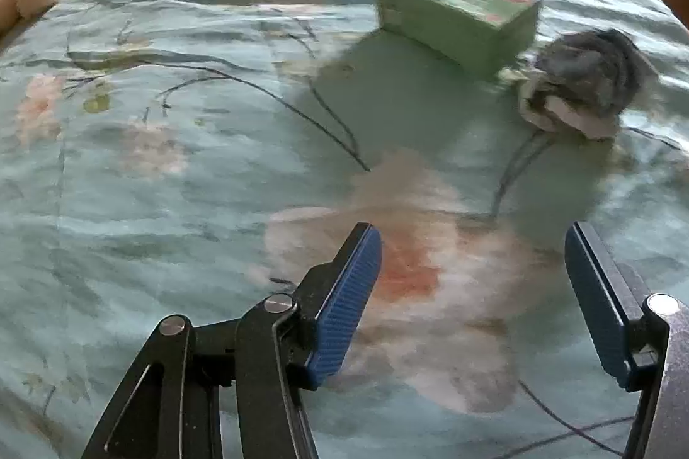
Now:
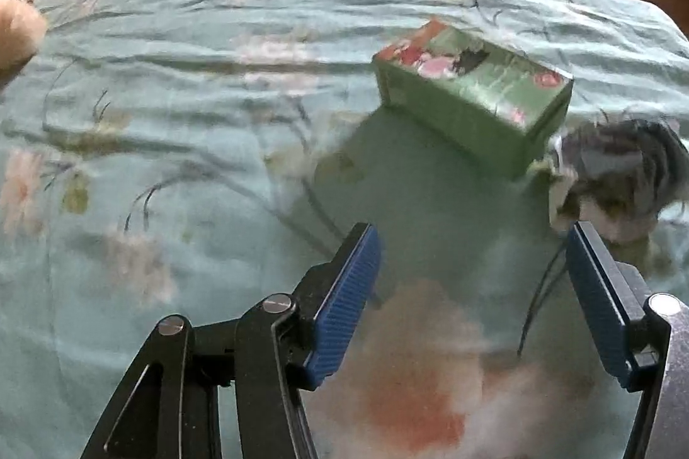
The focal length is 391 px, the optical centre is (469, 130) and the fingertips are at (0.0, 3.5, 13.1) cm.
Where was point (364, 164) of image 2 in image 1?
[362, 68]
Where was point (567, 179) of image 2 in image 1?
[536, 76]
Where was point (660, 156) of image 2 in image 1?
[618, 61]
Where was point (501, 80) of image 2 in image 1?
out of view
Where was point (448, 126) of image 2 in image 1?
[435, 38]
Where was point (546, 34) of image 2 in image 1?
out of view
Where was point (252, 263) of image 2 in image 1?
[259, 139]
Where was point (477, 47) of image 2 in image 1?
out of view
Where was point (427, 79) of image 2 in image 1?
out of view
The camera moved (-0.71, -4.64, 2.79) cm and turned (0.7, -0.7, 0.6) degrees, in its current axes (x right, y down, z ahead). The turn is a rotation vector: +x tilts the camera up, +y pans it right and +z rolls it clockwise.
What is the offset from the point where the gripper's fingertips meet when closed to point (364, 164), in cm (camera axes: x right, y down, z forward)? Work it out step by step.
Same point in image 1: (362, 68)
Lens distortion: small
Corrected for the turn = (362, 68) rotated by (-0.7, 0.7, -0.6) degrees = (367, 74)
Shift in y = 74 − 164 = -90 px
Pixels from centre = 74 − 130 = -56 px
Depth = (focal length × move down − pixels from centre × move ahead) ÷ shift = (391 × (-4.64) − (-56) × 2.79) ÷ (-90) = (-1814.24 − (-156.24)) ÷ (-90) = -1658 ÷ (-90) = 18.4 cm
Right of the camera = (x − centre x) × depth ÷ focal length = (364 − 469) × 18.4 ÷ 391 = -4.9 cm
Down from the camera = (y − centre y) × depth ÷ focal length = (164 − 130) × 18.4 ÷ 391 = 1.6 cm
Offset = (right, down, depth) − fingertips = (-4.9, 1.6, 18.4) − (0.0, 3.5, 13.1) = (-4.9, -1.9, 5.3) cm
If I closed now, would that point be between the fingertips? no
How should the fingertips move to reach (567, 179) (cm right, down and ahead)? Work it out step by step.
Same point in image 1: (536, 76)
Lens distortion: small
Corrected for the turn = (536, 76) rotated by (-0.7, 0.7, -0.6) degrees = (540, 80)
Shift in y = 80 − 179 = -99 px
Pixels from centre = 80 − 130 = -50 px
Depth = (focal length × move down − pixels from centre × move ahead) ÷ shift = (391 × (-4.64) − (-50) × 2.79) ÷ (-99) = (-1814.24 − (-139.5)) ÷ (-99) = -1674.74 ÷ (-99) = 16.9 cm
Right of the camera ≈ 4.4 cm
Down from the camera ≈ 2.2 cm
Offset = (right, down, depth) − fingertips = (4.4, 2.2, 16.9) − (0.0, 3.5, 13.1) = (4.4, -1.3, 3.8) cm
If I closed now, would that point be between the fingertips? no
